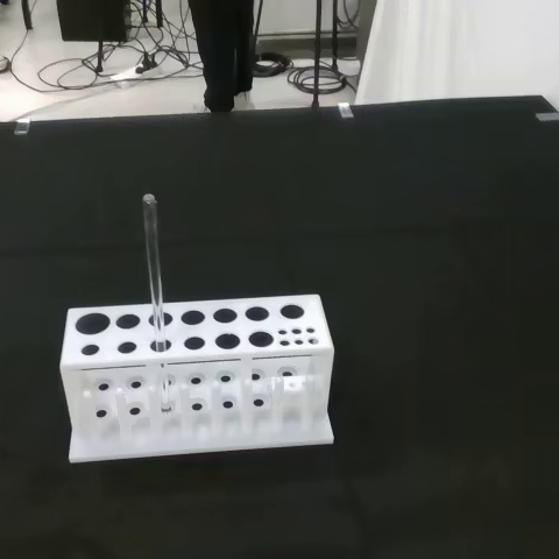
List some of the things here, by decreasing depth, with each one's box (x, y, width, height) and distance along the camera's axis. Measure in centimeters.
- black cable: [338, 0, 24, 30]; 302.8 cm
- black cable: [286, 63, 69, 32]; 297.8 cm
- white test tube rack: [61, 296, 273, 166]; 61.9 cm
- glass stirring rod: [143, 194, 29, 218]; 48.7 cm

